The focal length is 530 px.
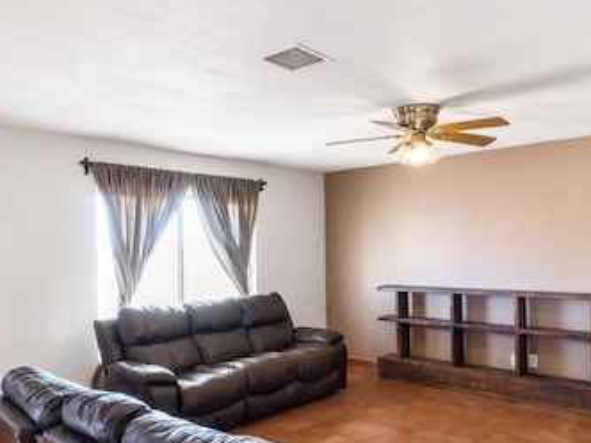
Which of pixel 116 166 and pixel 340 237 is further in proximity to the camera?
pixel 340 237

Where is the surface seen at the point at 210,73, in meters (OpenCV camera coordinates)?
(-0.47, -0.81, 3.00)

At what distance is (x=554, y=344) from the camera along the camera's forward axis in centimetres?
495

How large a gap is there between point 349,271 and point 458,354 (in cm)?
178

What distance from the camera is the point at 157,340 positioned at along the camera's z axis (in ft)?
14.6

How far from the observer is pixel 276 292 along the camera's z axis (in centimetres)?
594

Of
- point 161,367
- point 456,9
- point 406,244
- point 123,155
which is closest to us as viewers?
point 456,9

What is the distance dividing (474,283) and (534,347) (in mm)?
855

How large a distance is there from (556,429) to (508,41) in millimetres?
3095

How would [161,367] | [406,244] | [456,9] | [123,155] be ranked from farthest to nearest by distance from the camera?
[406,244]
[123,155]
[161,367]
[456,9]

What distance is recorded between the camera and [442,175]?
5.79 meters

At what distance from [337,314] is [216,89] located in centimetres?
413

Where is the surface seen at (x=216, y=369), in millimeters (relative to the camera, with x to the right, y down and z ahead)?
(-665, 1248, 4342)

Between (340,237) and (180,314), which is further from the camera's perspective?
(340,237)

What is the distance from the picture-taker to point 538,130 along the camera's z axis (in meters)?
4.57

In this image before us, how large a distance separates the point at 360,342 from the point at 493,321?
5.78ft

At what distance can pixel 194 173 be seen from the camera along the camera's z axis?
5407 mm

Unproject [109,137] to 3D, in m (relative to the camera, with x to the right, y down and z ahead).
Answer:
(-1.61, -0.71, 4.63)

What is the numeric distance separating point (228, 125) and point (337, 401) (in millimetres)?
2737

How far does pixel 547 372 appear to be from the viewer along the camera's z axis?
4951mm

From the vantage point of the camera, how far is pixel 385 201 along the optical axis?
248 inches

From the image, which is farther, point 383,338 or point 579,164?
point 383,338

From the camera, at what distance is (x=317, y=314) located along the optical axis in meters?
6.72
